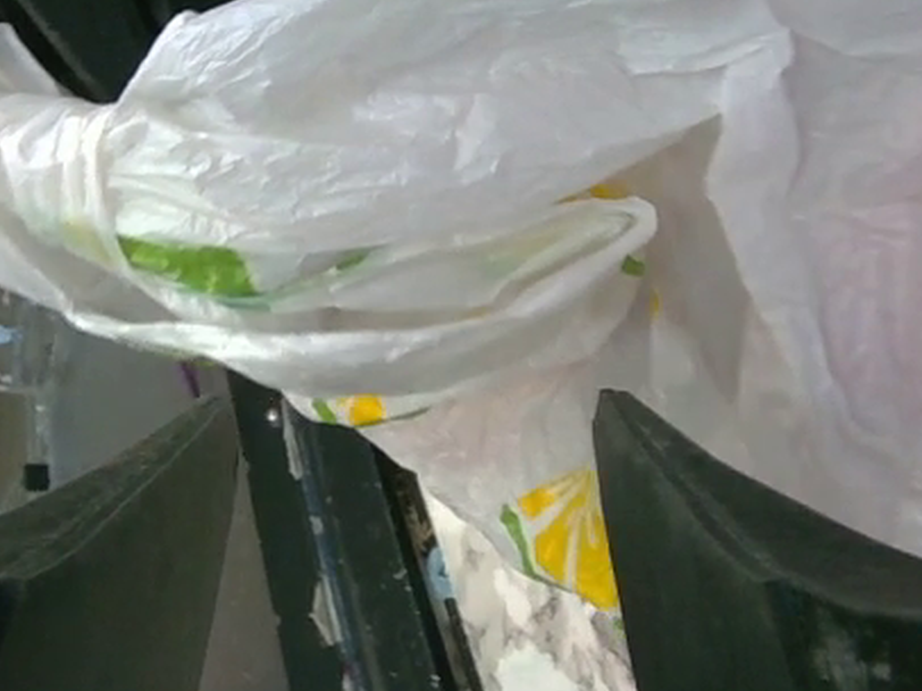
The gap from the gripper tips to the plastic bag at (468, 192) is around 3.9cm.
